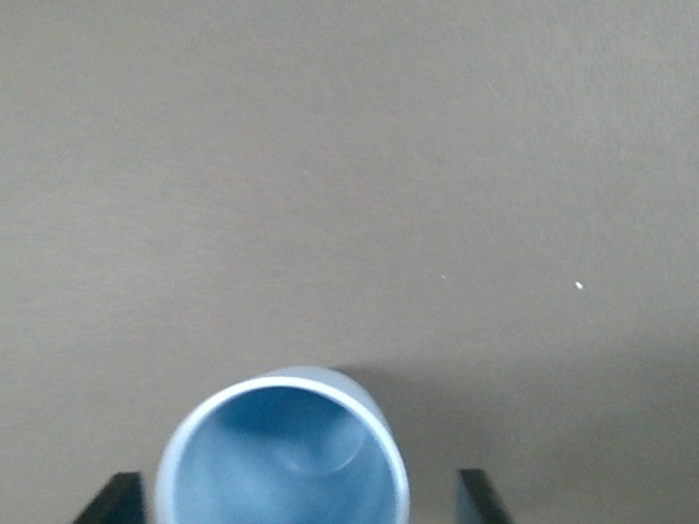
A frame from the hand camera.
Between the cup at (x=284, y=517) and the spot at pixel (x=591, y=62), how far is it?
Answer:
Somewhere around 10.3 inches.
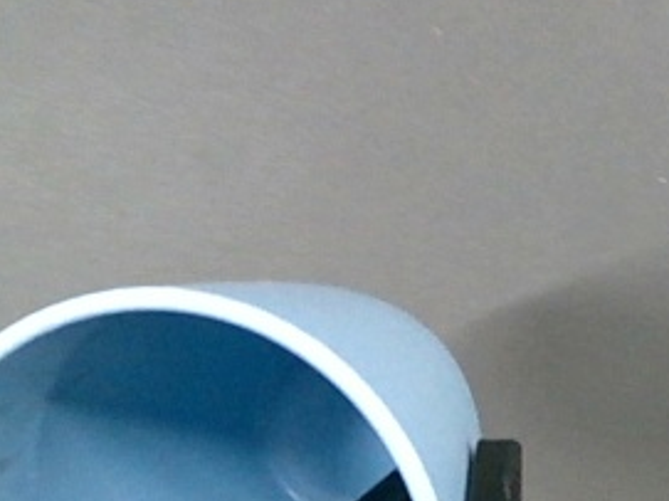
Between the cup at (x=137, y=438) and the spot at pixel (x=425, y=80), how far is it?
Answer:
Somewhere around 6.1 inches.
